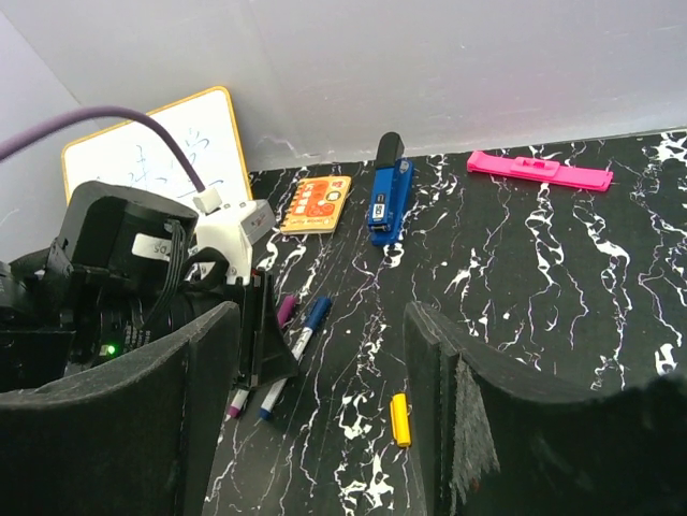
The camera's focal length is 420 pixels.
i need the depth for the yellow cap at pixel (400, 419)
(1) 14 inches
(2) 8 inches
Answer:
1
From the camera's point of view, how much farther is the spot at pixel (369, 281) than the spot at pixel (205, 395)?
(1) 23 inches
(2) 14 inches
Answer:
2
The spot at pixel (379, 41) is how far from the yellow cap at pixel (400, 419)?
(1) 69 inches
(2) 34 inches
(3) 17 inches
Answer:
3
